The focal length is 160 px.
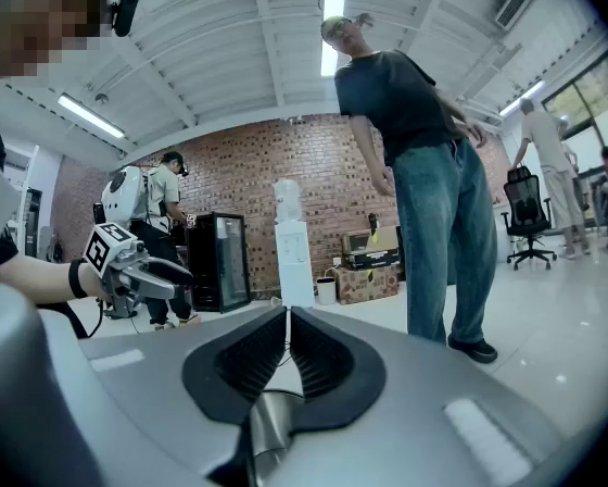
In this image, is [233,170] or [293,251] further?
[233,170]

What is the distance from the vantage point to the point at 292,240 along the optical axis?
1550 millimetres

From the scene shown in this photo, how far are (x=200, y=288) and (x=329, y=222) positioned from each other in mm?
1672

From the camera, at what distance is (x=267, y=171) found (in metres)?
1.94

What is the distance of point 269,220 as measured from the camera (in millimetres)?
1953

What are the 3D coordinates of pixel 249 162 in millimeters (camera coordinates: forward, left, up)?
(1933, 717, 1068)

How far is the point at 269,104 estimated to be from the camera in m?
1.92

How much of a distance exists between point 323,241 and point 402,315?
1.15m

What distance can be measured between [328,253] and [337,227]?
1.092ft

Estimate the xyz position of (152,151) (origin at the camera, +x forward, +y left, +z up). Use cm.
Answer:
(185.7, 256.6, 152.5)

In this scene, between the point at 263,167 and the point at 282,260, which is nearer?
the point at 282,260

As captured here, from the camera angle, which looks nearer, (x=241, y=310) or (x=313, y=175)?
(x=241, y=310)

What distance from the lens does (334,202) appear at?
1980 millimetres

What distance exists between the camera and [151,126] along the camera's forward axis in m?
1.62

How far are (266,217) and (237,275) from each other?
76.7 centimetres

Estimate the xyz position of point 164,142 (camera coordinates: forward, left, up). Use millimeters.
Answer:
(1865, 2307, 1642)

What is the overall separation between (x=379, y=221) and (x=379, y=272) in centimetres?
73.7

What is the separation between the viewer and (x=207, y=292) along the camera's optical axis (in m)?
1.57

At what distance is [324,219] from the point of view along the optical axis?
6.488ft

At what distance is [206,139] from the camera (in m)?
1.91

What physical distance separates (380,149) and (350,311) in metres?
2.09
